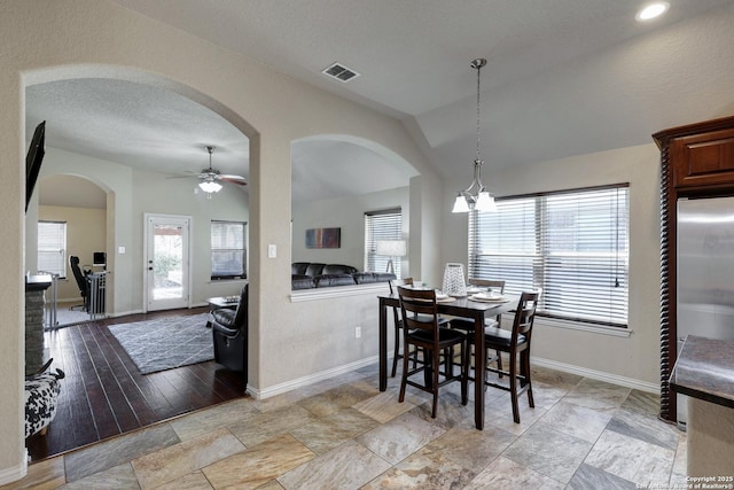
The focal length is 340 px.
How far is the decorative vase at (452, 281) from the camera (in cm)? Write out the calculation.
Opposite edges: (454, 262), (454, 296)
Physical span ≈ 31.1 cm
Span in pixels = 296 - 262 = 34 px
Depth = focal length × physical span / span in pixels = 340 × 31.1 / 34 = 311.0 cm
